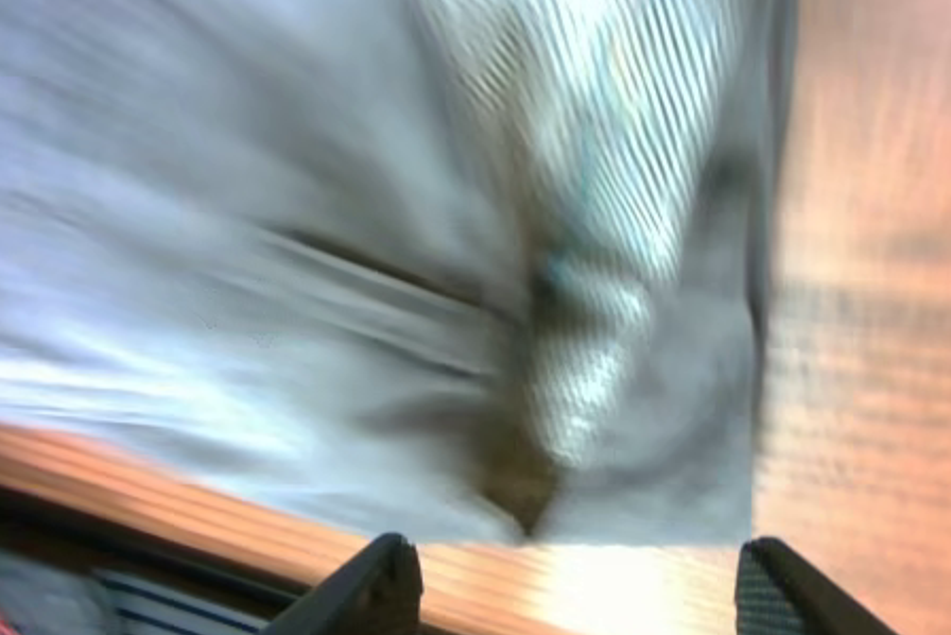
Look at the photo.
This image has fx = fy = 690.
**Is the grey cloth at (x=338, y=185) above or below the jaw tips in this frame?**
above

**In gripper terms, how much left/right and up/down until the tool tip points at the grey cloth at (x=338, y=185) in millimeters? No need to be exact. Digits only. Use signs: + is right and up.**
-62, 29

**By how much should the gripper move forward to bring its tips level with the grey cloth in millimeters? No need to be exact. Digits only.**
104

